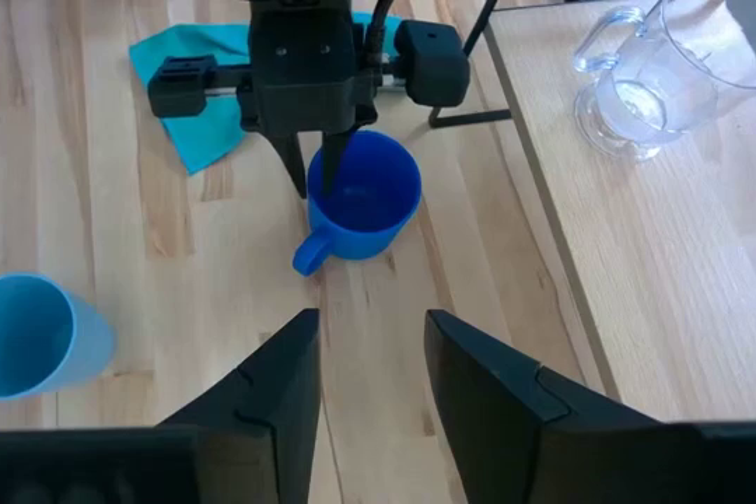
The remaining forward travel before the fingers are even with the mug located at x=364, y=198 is 31cm.
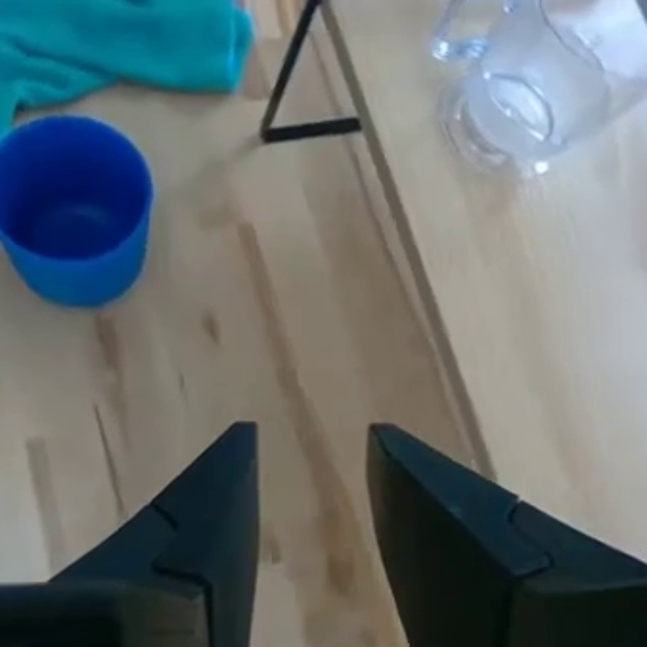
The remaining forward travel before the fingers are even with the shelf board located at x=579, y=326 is 19cm.
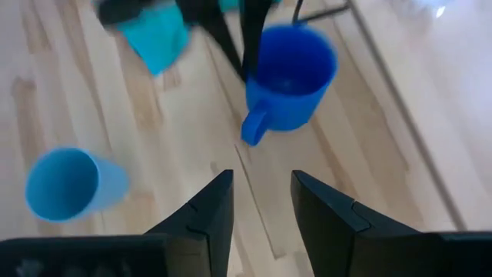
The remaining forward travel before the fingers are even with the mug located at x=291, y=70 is 19cm.
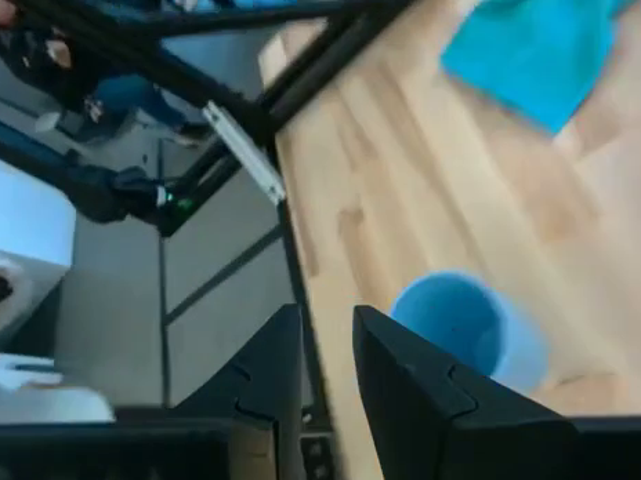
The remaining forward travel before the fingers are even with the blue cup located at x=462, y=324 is 18cm.
